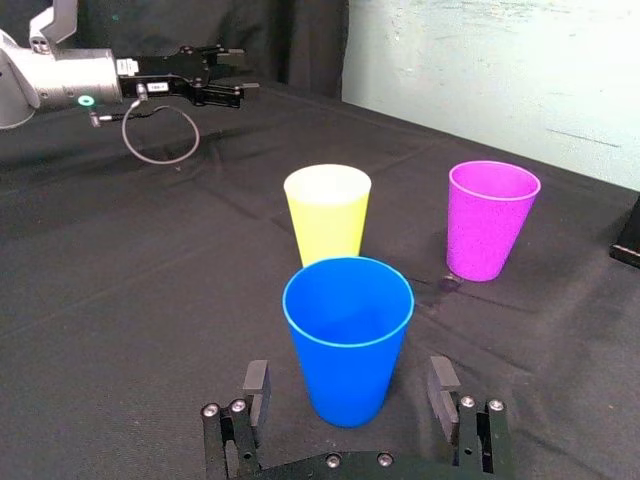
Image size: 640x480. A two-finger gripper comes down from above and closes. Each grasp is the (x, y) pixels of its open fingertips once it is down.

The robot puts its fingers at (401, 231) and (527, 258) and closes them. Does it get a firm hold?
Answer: No

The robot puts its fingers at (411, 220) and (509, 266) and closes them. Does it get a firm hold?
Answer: No

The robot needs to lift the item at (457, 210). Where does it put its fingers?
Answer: [[430, 203], [544, 225]]

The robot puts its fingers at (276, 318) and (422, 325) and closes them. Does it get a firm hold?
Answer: Yes

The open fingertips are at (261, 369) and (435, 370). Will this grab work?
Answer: Yes

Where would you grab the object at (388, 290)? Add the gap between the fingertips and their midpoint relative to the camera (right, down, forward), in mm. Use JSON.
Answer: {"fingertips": [[267, 333], [428, 337]], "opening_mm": 85, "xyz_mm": [13, 47, 208]}

